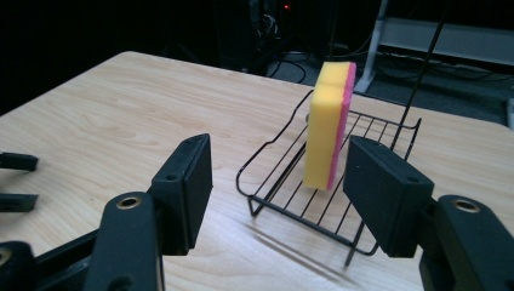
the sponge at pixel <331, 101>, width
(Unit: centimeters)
Roughly 2.9cm
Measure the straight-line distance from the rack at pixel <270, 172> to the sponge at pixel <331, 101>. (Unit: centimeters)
Roughly 15.8cm
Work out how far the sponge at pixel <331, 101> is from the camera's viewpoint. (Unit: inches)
Roughly 8.0in
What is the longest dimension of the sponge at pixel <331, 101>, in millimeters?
Roughly 125mm
